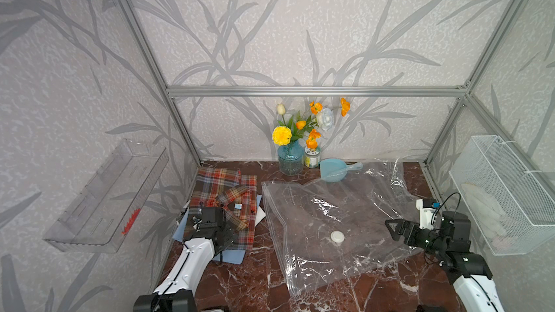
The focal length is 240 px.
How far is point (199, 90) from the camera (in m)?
0.957
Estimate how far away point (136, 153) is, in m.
0.808
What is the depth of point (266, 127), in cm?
111.6
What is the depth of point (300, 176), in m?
1.179
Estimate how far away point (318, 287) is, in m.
0.841
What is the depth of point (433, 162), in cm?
124.4
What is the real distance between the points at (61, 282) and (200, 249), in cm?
35.2
